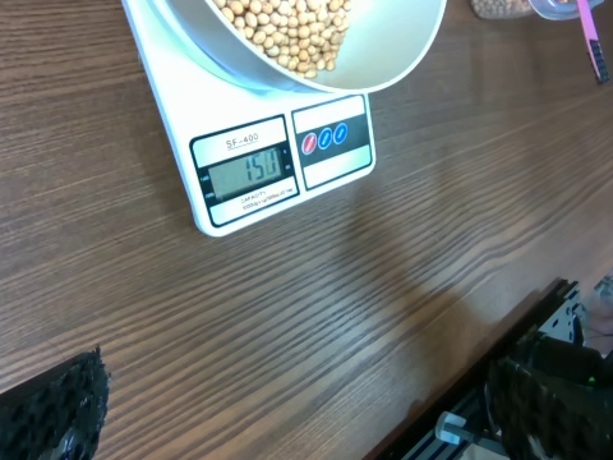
Where along the depth axis is the spot at (372,312), counting from the camera? In cm, please. Answer in JSON. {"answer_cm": 35.8}
I'd like the distance from the camera to the spot at (488,348). In cm, please. Answer in JSON. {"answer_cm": 47.1}
How far is the spot at (452,19) from where the picture was taken? In cm, please. Answer in JSON. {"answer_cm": 39.1}
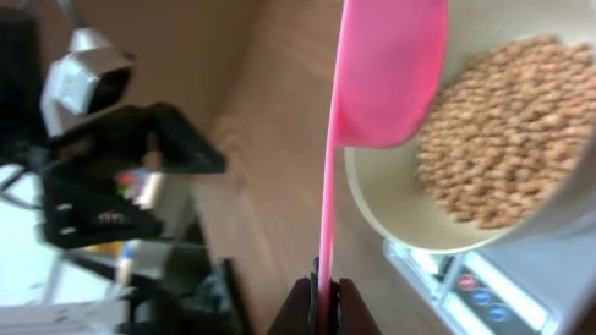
Where along the depth axis is the spot at (52,117), counting from the camera? In cm, please. Answer in JSON. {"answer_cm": 31.2}
I'd like the distance from the camera to the spot at (120,73). In cm, please. Answer in JSON. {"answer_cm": 29.6}
How far is the spot at (169,144) from where the picture was taken? In cm, please. Answer in JSON. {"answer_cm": 36.5}
